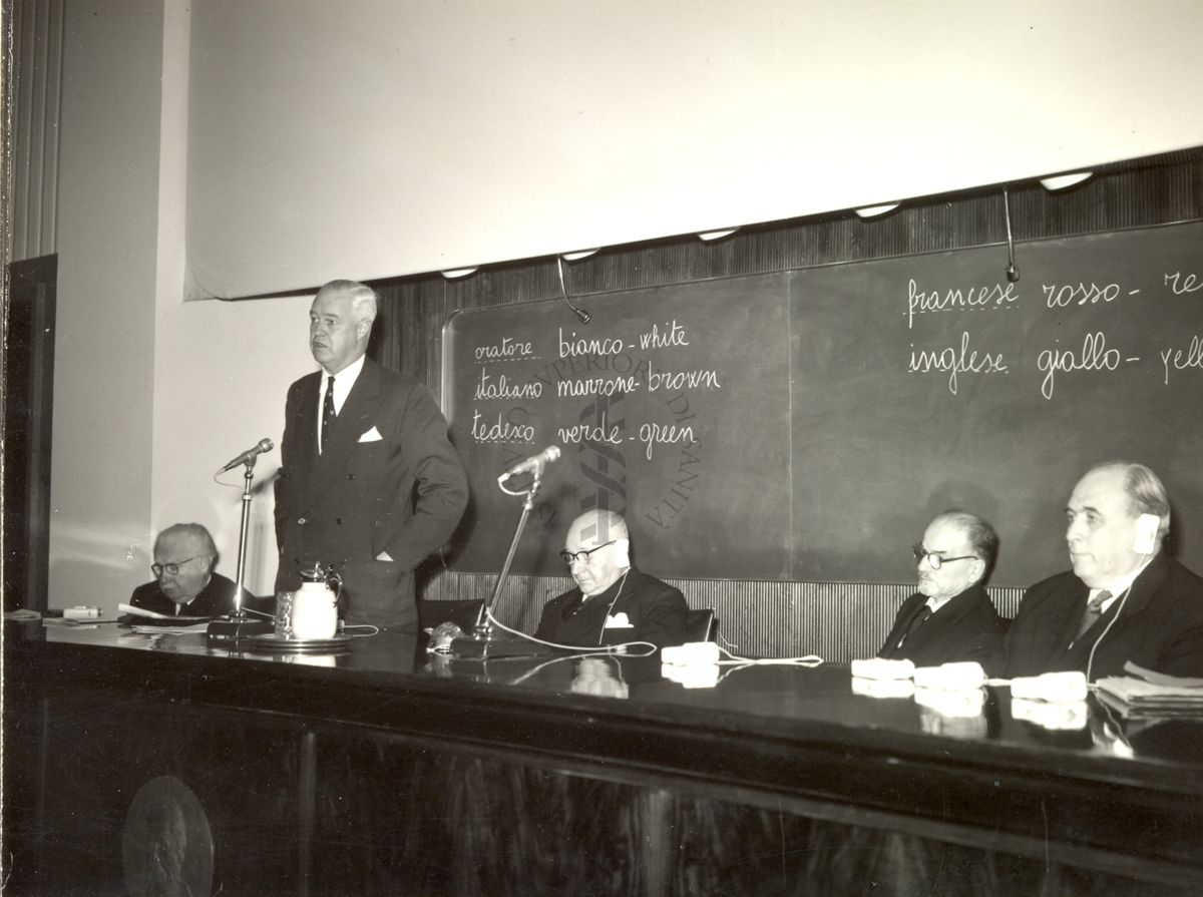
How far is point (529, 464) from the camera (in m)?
2.439
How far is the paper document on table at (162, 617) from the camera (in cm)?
297.7
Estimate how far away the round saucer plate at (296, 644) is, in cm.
242.0
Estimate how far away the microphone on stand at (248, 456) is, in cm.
268.6
